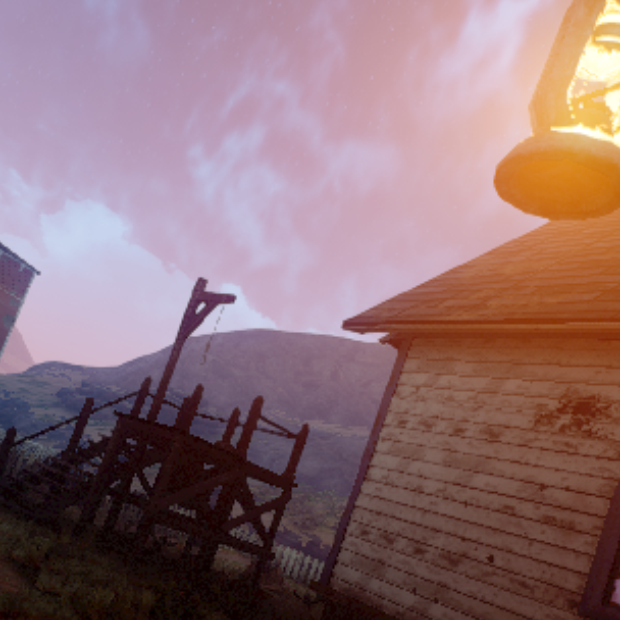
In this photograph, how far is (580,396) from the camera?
829cm

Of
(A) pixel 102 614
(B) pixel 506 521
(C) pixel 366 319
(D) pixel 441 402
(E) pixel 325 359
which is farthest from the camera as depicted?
(E) pixel 325 359

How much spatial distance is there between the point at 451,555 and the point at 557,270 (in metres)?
4.64

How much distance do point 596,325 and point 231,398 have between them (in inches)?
2557

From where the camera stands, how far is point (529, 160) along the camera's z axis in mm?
1361

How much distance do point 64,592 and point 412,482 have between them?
4.97 m

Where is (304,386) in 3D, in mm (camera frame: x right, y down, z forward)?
(-1001, 9293, 76556)

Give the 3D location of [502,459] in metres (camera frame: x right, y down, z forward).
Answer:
(2.31, 1.93, 8.49)

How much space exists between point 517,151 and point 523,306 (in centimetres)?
815

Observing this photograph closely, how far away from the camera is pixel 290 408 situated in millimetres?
70990

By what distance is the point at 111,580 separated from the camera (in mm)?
8115

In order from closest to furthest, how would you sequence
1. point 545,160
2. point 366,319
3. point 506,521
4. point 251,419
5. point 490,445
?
point 545,160 → point 506,521 → point 490,445 → point 366,319 → point 251,419

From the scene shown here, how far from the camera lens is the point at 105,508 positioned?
18820 millimetres

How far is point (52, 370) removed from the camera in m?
72.0

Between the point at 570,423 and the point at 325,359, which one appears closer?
the point at 570,423

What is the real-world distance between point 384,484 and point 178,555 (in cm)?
692

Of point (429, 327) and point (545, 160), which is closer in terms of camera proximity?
point (545, 160)

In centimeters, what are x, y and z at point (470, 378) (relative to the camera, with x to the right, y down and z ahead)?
(208, 102, 943)

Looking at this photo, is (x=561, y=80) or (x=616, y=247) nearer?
(x=561, y=80)

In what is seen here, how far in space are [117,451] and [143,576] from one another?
3233mm

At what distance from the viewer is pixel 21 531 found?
8.76 meters

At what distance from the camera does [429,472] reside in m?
9.07

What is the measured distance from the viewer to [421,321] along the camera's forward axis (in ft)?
32.0
